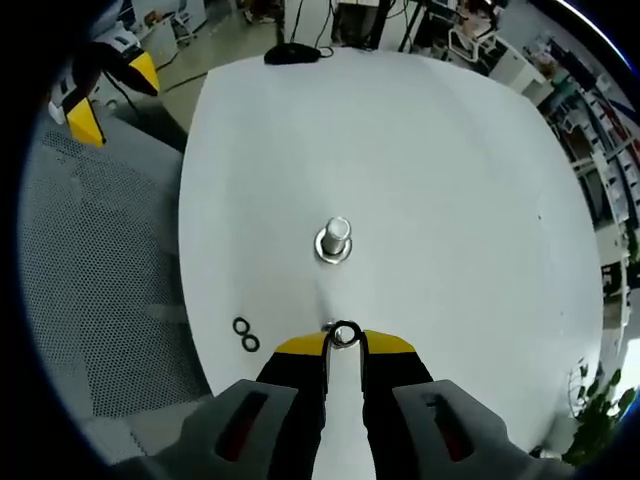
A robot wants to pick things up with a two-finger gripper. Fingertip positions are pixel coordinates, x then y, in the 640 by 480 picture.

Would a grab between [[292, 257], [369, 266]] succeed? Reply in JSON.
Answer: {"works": false, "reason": "slips"}

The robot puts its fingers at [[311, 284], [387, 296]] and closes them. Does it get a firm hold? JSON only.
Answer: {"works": false, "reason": "misses"}

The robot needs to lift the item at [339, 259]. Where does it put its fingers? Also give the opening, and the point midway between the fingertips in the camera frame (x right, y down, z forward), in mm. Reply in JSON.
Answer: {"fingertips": [[312, 232], [356, 249]], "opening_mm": 41, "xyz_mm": [0, 1, 182]}

